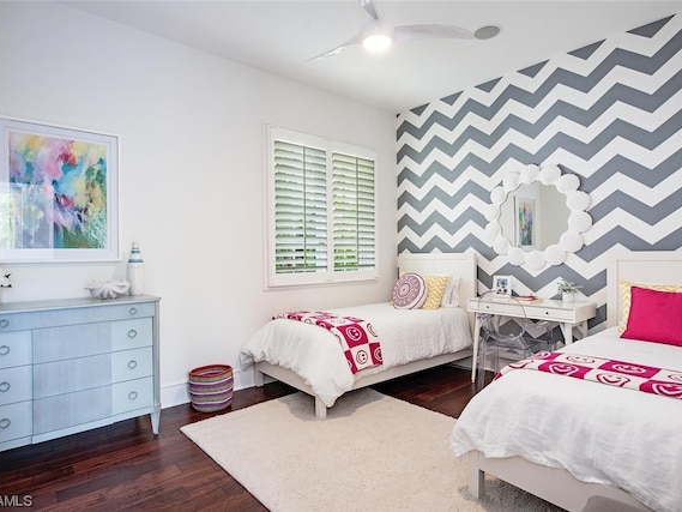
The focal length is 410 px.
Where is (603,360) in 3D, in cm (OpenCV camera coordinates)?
(129, 51, 205)

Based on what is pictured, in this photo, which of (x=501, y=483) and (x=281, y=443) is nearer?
(x=501, y=483)

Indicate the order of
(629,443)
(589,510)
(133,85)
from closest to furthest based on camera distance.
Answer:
1. (589,510)
2. (629,443)
3. (133,85)

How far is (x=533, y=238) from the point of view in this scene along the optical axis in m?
3.78

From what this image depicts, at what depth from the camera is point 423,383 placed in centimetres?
376

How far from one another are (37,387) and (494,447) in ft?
7.74

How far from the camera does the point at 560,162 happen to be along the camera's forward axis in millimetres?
3583

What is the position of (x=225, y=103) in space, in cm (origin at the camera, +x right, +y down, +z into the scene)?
(-97, -128, 348)

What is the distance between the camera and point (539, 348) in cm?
370

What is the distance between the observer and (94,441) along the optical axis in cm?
258

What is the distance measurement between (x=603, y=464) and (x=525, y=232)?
2627mm

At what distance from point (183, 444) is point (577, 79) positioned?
4.03m

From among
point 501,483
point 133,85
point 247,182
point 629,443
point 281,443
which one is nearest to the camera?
point 629,443

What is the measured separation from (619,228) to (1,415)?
4.22m

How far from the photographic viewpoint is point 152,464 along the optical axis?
7.54ft

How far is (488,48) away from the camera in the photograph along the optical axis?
3.40 meters

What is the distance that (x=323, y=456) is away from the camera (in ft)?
7.74

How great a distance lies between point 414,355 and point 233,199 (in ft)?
6.59

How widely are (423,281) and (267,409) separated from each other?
6.15 ft

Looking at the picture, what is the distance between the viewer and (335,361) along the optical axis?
2.89m

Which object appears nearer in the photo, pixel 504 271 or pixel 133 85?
pixel 133 85

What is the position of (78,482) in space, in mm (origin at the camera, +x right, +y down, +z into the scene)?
(-1354, 1167, 2119)
